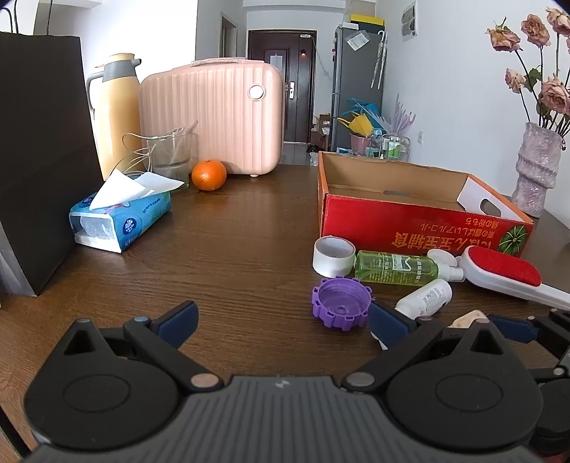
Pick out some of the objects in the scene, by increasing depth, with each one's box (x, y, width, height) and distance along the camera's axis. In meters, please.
- white bottle: [395, 279, 57, 41], 0.203 m
- purple plastic gear: [312, 277, 61, 54], 0.229 m
- green bottle: [355, 251, 109, 35], 0.249 m
- red cardboard box: [318, 152, 216, 104], 0.274 m
- blue tissue pack: [69, 192, 102, 61], 0.275 m
- white tape roll: [313, 236, 43, 42], 0.289 m
- orange fruit: [191, 160, 36, 31], 0.449 m
- glass cup: [146, 124, 49, 65], 0.453 m
- pink suitcase: [139, 58, 146, 118], 0.453 m

